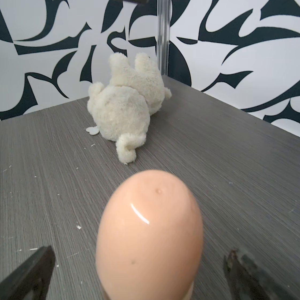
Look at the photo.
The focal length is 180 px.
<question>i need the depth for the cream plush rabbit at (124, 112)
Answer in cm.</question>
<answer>31.9 cm</answer>
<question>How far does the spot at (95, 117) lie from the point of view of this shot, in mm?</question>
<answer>331 mm</answer>
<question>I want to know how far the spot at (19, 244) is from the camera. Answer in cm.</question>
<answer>22.6 cm</answer>
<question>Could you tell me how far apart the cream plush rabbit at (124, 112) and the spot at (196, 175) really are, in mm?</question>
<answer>161 mm</answer>
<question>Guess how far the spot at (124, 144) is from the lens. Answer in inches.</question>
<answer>12.6 in</answer>
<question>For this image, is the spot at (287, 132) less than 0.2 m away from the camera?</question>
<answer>no</answer>
